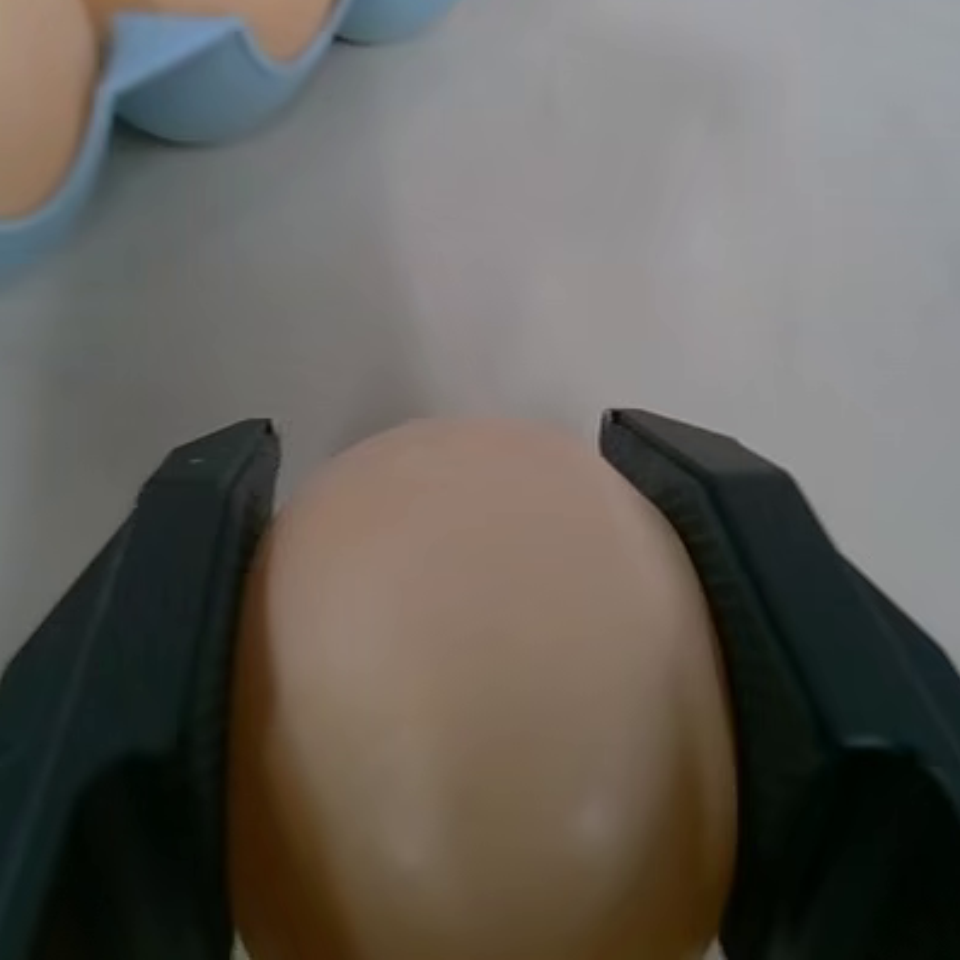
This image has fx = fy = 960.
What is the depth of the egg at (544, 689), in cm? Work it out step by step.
Real size: about 3.3 cm
Edge pixels: (240, 689), (724, 689)
Apparent size = 724 - 240 = 484 px
Distance = focal length * real size / apparent size = 960 * 3.3 / 484 = 6.5 cm
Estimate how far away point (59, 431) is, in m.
0.12
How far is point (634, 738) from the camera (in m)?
0.06
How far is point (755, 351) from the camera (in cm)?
13.4
